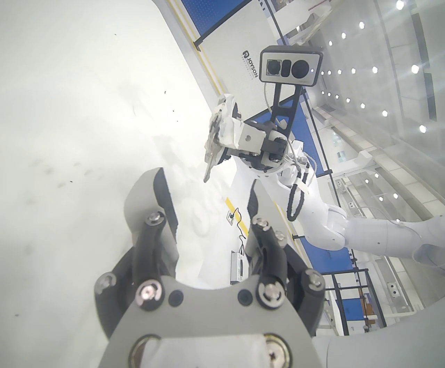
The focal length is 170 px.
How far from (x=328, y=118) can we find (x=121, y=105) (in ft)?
25.172

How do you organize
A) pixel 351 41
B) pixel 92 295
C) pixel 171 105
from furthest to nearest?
1. pixel 351 41
2. pixel 171 105
3. pixel 92 295

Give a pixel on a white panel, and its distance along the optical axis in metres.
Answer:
(250, 65), 2.466 metres

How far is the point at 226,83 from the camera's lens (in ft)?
8.939

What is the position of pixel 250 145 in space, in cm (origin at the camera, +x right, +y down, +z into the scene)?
(3.0, -3.3, 14.4)

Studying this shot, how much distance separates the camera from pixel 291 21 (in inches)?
184.44

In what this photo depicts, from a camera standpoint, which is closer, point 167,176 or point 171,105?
point 167,176

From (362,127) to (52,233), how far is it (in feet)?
23.935

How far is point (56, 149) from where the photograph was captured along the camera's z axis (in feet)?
0.563

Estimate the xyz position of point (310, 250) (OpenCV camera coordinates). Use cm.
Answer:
(235.2, 164.7, 405.5)

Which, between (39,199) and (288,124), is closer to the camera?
(39,199)

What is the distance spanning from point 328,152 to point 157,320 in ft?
22.634

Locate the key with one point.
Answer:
(210,164)

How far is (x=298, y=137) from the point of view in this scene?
8.928ft

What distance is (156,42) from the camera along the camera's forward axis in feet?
1.333

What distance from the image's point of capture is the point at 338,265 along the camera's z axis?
395.8 centimetres

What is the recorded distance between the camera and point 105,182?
0.209m

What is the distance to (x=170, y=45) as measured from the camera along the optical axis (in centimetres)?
46.2

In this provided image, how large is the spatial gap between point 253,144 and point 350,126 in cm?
745.6
